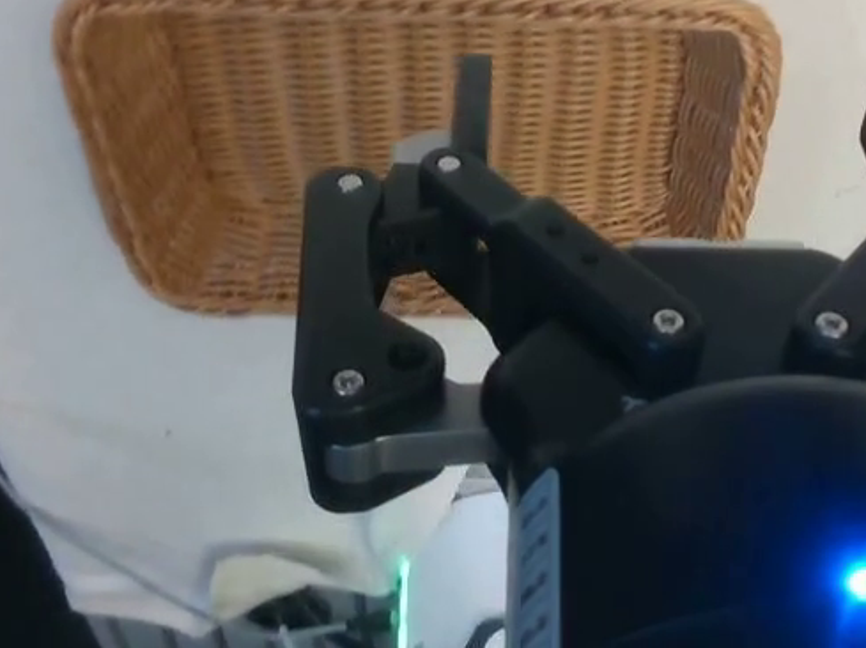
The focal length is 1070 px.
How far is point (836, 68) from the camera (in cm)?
52.0
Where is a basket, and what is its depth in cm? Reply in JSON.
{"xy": [185, 153], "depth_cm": 52.3}
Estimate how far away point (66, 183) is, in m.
0.56
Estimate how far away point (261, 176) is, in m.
0.54
